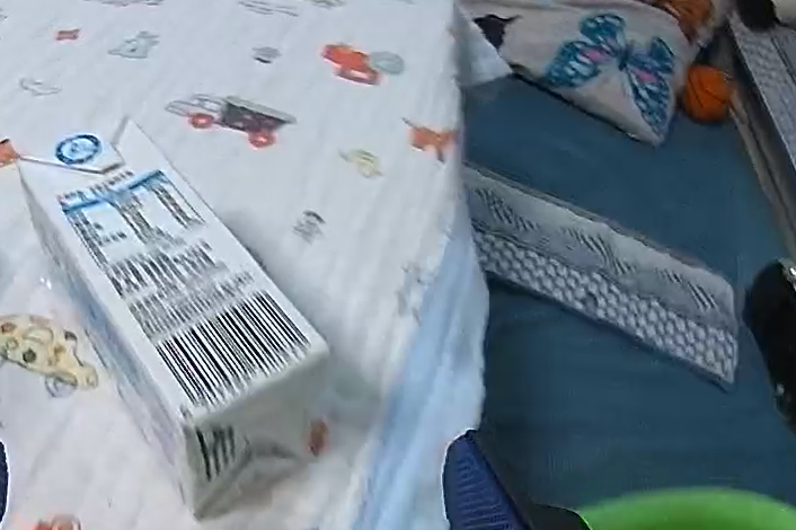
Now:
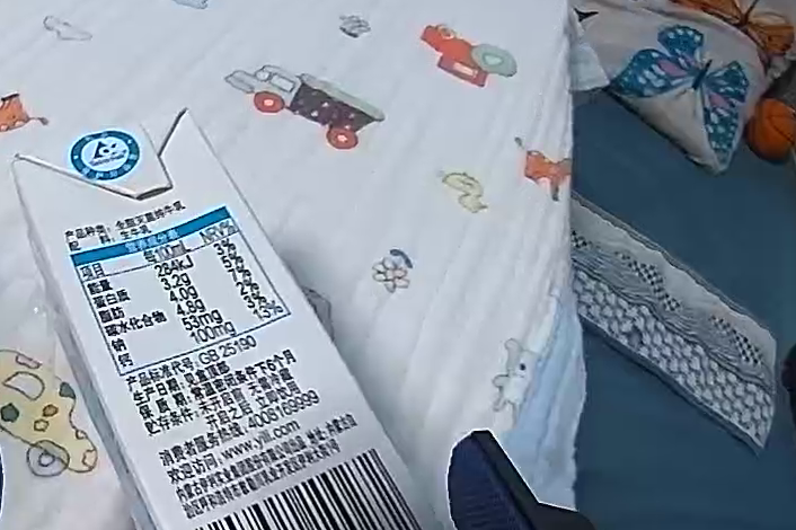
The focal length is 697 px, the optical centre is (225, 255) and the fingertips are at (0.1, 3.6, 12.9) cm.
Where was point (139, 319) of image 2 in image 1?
[112, 237]
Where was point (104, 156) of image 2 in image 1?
[77, 150]
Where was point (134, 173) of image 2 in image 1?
[98, 157]
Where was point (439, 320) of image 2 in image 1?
[348, 255]
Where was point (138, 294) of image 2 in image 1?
[109, 225]
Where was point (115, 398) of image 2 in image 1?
[113, 303]
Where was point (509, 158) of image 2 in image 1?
[399, 135]
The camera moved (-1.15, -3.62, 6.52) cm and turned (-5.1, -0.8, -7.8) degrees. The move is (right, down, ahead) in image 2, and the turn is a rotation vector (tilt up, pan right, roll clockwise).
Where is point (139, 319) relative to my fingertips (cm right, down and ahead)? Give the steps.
Same point in image 1: (112, 237)
Lens distortion: small
With the camera's turn undone = (112, 237) rotated by (5.1, 0.8, 7.8) degrees = (129, 160)
Parallax in y = 160 - 319 = -159 px
Pixels from centre = 160 - 255 = -95 px
Depth = (focal length × move down - pixels from centre × move ahead) / parallax = (697 × (-3.62) - (-95) × 6.52) / (-159) = (-2523.14 - (-619.4)) / (-159) = -1903.74 / (-159) = 12.0 cm
Right of the camera = (x - centre x) × depth / focal length = (139 - 225) × 12.0 / 697 = -1.5 cm
Down from the camera = (y - centre y) × depth / focal length = (319 - 255) × 12.0 / 697 = 1.1 cm
Offset = (right, down, depth) - fingertips = (-1.5, 1.1, 12.0) - (0.1, 3.6, 12.9) = (-1.6, -2.5, -0.9) cm
If I closed now, would that point be between the fingertips? no
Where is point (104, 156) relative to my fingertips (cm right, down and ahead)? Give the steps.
Same point in image 1: (77, 150)
Lens distortion: small
With the camera's turn undone = (77, 150) rotated by (5.1, 0.8, 7.8) degrees = (105, 67)
Parallax in y = 67 - 156 = -89 px
Pixels from centre = 67 - 255 = -188 px
Depth = (focal length × move down - pixels from centre × move ahead) / parallax = (697 × (-3.62) - (-188) × 6.52) / (-89) = (-2523.14 - (-1225.76)) / (-89) = -1297.38 / (-89) = 14.6 cm
Right of the camera = (x - centre x) × depth / focal length = (104 - 225) × 14.6 / 697 = -2.5 cm
Down from the camera = (y - centre y) × depth / focal length = (156 - 255) × 14.6 / 697 = -2.1 cm
Offset = (right, down, depth) - fingertips = (-2.5, -2.1, 14.6) - (0.1, 3.6, 12.9) = (-2.6, -5.7, 1.7) cm
If I closed now, would that point be between the fingertips? no
